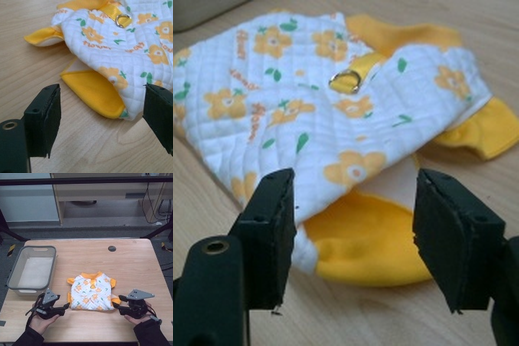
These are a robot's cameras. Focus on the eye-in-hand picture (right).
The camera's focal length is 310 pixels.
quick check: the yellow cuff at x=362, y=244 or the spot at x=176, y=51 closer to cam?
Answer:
the yellow cuff at x=362, y=244
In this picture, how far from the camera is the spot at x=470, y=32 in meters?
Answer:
0.294 meters
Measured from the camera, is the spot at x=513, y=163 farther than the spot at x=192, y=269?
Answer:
yes
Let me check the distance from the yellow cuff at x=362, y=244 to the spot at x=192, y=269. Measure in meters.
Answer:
0.097 meters
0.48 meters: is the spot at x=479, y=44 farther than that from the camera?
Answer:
no
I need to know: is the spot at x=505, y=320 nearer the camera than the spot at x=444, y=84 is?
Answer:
yes
